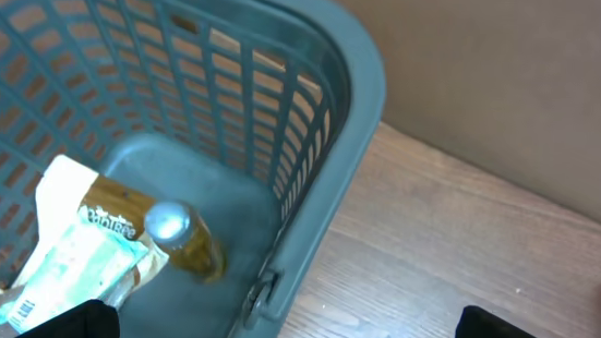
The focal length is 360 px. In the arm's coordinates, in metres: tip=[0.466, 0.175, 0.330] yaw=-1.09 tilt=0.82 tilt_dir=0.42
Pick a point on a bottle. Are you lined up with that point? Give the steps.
Bottle: at (183, 236)
Going straight down, the gripper lands at: (273, 324)
Gap right in the picture ≈ -0.060 m
Gap up in the picture ≈ 0.058 m
Picture right, in the arm's axes = (cos(yaw), sin(yaw)) = (cos(-1.09), sin(-1.09)) = (0.462, -0.887)
Picture up, in the arm's axes = (-sin(yaw), cos(yaw)) = (0.887, 0.462)
Move = gap right × picture right + gap up × picture up = -0.060 × (0.462, -0.887) + 0.058 × (0.887, 0.462) = (0.024, 0.080) m
Target = tip + move = (0.466, 0.175) + (0.024, 0.080) = (0.490, 0.255) m
Length of the move = √(0.024² + 0.080²) = 0.084 m
Lined up (within 0.02 m)? 0.084 ≥ 0.02, so no
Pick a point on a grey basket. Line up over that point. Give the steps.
Grey basket: at (358, 97)
Going straight down, the gripper lands at: (273, 324)
Gap right in the picture ≈ 0.042 m
Gap up in the picture ≈ 0.110 m
Picture right, in the arm's axes = (cos(yaw), sin(yaw)) = (cos(-1.09), sin(-1.09)) = (0.462, -0.887)
Picture up, in the arm's axes = (-sin(yaw), cos(yaw)) = (0.887, 0.462)
Move = gap right × picture right + gap up × picture up = 0.042 × (0.462, -0.887) + 0.110 × (0.887, 0.462) = (0.117, 0.014) m
Target = tip + move = (0.466, 0.175) + (0.117, 0.014) = (0.583, 0.189) m
Length of the move = √(0.117² + 0.014²) = 0.118 m
Lined up before moving (within 0.02 m)? 0.118 ≥ 0.02, so no
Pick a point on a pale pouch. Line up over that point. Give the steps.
Pale pouch: at (71, 266)
Going straight down, the gripper lands at: (273, 324)
Gap right in the picture ≈ -0.185 m
Gap up in the picture ≈ 0.051 m
Picture right, in the arm's axes = (cos(yaw), sin(yaw)) = (cos(-1.09), sin(-1.09)) = (0.462, -0.887)
Picture up, in the arm's axes = (-sin(yaw), cos(yaw)) = (0.887, 0.462)
Move = gap right × picture right + gap up × picture up = -0.185 × (0.462, -0.887) + 0.051 × (0.887, 0.462) = (-0.040, 0.188) m
Target = tip + move = (0.466, 0.175) + (-0.040, 0.188) = (0.426, 0.363) m
Length of the move = √((-0.040)² + 0.188²) = 0.192 m
Lined up before moving (within 0.02 m)? 0.192 ≥ 0.02, so no
